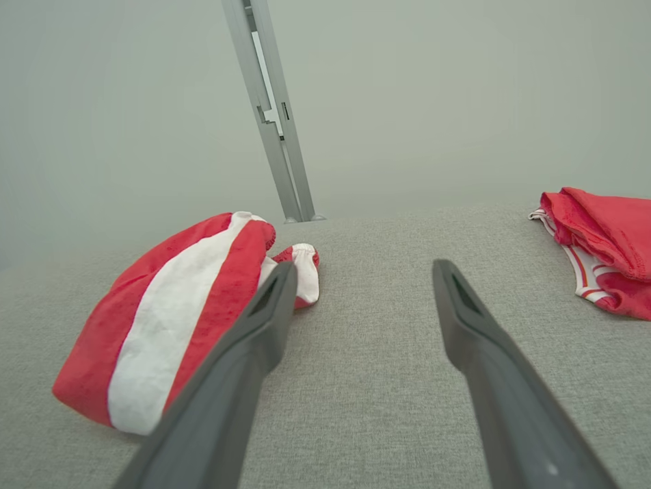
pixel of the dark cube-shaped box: dark cube-shaped box not found
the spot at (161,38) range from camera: 26.9 inches
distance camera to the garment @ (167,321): 8.6 inches
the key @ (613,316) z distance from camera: not in frame
